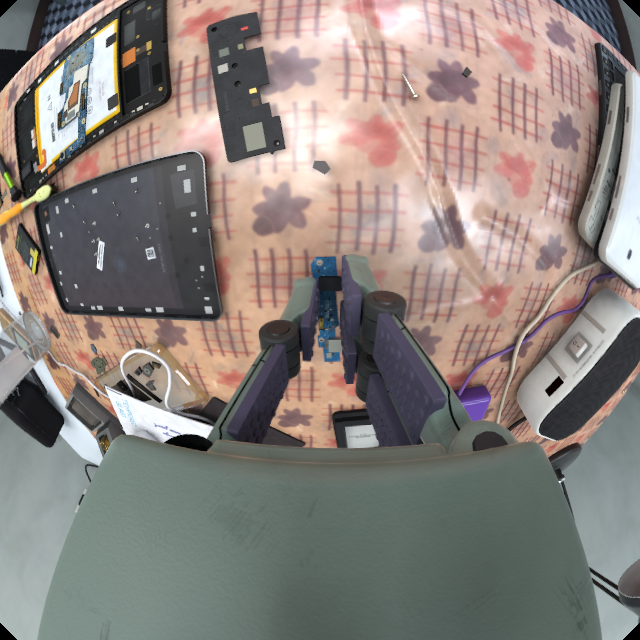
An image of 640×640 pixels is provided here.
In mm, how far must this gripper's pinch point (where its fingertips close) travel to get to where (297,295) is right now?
18

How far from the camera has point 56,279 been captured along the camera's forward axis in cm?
18.0

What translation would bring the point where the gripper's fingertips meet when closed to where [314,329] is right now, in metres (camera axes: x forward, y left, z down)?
(-0.011, 0.007, 0.010)

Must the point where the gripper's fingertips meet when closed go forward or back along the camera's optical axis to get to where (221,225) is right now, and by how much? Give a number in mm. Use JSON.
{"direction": "forward", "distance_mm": 30}

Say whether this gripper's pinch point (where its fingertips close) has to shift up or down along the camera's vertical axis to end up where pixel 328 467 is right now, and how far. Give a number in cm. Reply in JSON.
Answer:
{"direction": "down", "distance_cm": 2.8}

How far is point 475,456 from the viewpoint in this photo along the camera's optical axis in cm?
3.5

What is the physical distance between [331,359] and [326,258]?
0.067 m

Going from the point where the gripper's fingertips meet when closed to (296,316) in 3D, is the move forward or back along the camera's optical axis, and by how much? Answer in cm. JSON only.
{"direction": "back", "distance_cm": 2.5}

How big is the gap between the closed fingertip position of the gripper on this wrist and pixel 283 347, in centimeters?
4.8

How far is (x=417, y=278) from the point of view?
0.176m

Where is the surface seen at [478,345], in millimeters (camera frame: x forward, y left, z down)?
(205, -140, 22)

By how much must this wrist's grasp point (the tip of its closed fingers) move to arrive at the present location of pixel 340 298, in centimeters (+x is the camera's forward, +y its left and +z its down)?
(5.6, -1.0, -0.9)

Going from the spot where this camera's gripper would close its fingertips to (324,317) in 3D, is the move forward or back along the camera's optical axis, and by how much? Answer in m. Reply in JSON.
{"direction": "forward", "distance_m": 0.023}

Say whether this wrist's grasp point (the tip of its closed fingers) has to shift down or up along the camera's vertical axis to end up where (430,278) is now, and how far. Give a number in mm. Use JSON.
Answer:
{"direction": "up", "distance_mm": 23}

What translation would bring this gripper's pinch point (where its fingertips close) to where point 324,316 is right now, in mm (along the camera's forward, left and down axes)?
(23, 2, 4)

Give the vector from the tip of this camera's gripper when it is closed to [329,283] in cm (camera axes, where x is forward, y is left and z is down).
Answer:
(0.9, 0.0, -1.3)

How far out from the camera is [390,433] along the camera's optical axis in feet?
0.244

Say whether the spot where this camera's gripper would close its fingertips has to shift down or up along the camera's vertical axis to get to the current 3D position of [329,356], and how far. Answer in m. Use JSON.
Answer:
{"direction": "down", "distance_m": 0.029}
